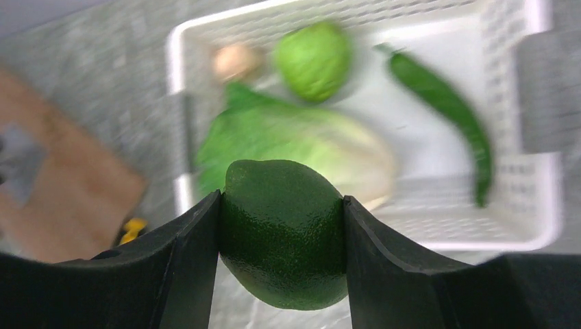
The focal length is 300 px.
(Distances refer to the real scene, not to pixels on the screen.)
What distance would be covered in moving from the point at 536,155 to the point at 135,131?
441mm

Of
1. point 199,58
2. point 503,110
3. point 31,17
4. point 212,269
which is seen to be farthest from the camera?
point 31,17

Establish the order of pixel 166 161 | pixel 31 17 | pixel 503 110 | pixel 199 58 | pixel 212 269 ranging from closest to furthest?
pixel 212 269 → pixel 503 110 → pixel 199 58 → pixel 166 161 → pixel 31 17

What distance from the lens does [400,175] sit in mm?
299

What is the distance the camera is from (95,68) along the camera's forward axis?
0.425 m

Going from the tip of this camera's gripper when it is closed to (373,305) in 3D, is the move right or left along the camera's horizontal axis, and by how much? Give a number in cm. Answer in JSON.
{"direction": "right", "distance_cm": 2.7}

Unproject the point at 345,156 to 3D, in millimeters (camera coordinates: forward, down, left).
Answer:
(235, -5, -39)

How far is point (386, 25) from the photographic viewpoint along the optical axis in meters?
0.301

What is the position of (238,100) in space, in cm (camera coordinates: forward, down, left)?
(26.9, -5.7, 5.2)

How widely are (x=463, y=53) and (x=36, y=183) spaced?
593mm

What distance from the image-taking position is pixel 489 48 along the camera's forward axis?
0.263 m

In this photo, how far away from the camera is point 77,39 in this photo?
17.12 inches

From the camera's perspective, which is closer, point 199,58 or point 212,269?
point 212,269

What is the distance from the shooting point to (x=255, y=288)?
0.122 meters

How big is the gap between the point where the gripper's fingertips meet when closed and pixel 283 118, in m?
0.108

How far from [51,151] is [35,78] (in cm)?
12.8

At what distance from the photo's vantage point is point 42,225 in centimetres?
44.5

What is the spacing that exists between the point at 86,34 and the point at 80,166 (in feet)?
0.631

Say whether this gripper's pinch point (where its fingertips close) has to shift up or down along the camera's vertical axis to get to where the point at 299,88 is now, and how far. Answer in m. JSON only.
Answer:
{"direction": "up", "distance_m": 0.088}

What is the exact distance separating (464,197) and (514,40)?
0.456ft

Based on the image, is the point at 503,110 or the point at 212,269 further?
the point at 503,110

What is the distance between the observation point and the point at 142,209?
40.2cm

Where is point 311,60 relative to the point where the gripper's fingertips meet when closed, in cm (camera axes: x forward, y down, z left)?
(10.8, -10.7, -1.9)

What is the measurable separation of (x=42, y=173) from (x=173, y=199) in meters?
0.232

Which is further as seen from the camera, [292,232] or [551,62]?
[551,62]

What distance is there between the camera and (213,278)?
11.6 centimetres

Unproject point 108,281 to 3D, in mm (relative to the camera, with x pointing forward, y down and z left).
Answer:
(52, 21, 33)
